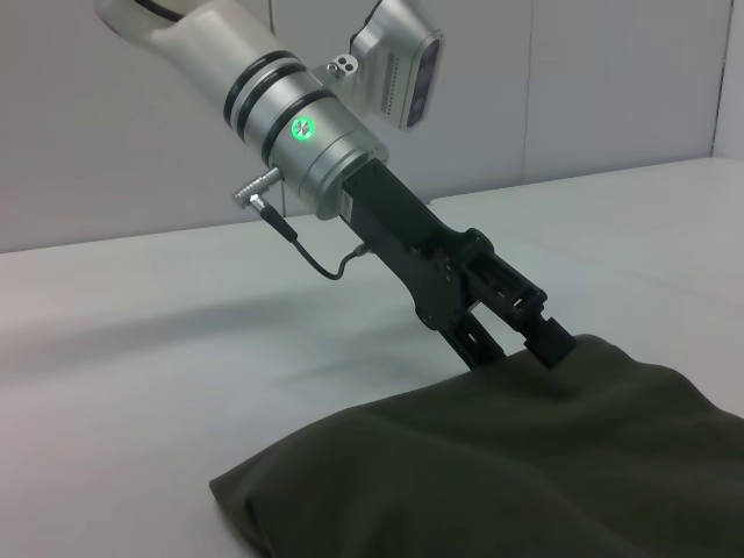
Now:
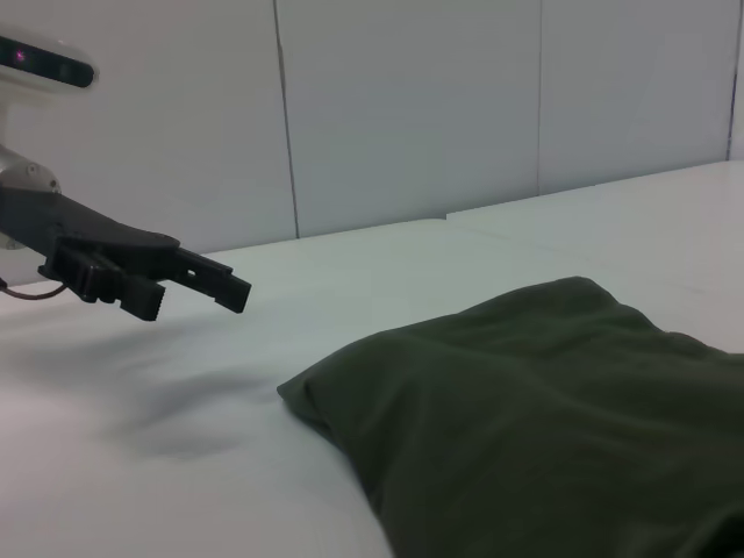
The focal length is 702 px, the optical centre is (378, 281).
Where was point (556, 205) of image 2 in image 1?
[539, 194]
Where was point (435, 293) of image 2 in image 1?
hidden
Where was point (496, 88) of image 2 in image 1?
[486, 77]
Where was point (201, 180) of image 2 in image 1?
[190, 156]
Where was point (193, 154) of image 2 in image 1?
[183, 129]
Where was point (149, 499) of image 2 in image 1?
[127, 464]
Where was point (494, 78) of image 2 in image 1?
[484, 66]
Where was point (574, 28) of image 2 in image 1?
[566, 20]
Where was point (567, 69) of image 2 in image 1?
[557, 60]
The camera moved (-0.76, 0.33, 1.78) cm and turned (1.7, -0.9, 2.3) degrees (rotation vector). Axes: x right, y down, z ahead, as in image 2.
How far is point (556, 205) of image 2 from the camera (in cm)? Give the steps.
In image 1: (539, 194)
Lens distortion: small
With the camera's turn undone = (539, 194) rotated by (-1.7, 0.9, -2.3) degrees = (547, 208)
Disparity in x = 547 - 556 = -9 px, too small to triangulate
Estimated depth ≈ 99.4 cm
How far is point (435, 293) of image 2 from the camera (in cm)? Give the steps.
In image 1: hidden, so can't triangulate
Estimated depth ≈ 65.6 cm
